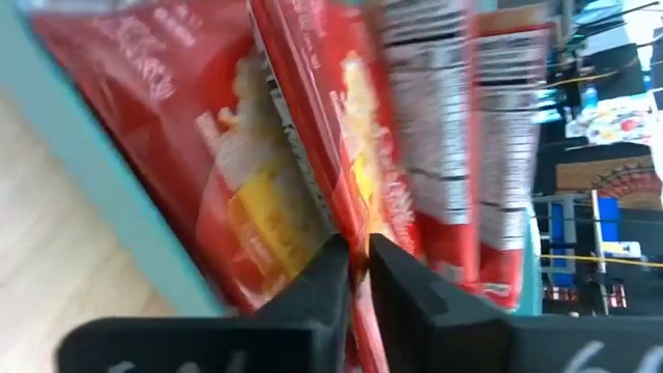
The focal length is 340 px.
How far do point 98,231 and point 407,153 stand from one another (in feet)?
0.410

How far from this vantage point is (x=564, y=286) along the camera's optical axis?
260.2 centimetres

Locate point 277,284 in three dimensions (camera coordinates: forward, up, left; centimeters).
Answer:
(10.0, -2.9, 1.5)

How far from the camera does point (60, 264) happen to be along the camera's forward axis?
0.119m

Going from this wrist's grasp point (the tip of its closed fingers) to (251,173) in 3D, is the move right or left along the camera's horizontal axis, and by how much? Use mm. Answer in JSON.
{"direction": "left", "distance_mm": 32}

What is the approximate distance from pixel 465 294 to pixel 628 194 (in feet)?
15.153

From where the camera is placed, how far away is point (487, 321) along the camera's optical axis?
44 millimetres

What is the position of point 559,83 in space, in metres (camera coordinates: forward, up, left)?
(3.804, 1.205, -2.653)

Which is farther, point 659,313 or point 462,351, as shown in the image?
point 659,313

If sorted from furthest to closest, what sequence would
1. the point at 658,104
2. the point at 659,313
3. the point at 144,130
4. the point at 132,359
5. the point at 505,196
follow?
1. the point at 658,104
2. the point at 659,313
3. the point at 505,196
4. the point at 144,130
5. the point at 132,359

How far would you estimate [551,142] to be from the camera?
402.6 cm

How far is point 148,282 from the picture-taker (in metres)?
0.140

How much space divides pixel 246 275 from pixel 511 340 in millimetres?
71

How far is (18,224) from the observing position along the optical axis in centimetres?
11.1

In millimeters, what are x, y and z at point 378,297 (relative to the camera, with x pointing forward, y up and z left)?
(94, -31, -14)

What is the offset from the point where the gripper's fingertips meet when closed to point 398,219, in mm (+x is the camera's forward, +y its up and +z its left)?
(25, 6, -17)

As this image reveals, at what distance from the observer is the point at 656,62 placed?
340.2cm

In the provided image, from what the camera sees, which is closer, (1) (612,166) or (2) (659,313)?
(2) (659,313)

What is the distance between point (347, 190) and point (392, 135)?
0.048 metres

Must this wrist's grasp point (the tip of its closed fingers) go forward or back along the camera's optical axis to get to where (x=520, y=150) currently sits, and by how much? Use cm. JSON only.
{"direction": "forward", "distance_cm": 2.8}

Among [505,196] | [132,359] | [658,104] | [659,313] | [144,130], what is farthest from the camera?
[658,104]

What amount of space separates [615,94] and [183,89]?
4787 millimetres

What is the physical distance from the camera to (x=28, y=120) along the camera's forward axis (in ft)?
0.372

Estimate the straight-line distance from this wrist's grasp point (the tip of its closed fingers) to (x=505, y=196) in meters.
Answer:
0.076

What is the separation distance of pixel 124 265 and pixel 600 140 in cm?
478.2

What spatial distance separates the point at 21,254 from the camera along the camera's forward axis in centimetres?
11.1

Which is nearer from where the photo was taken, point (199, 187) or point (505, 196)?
point (199, 187)
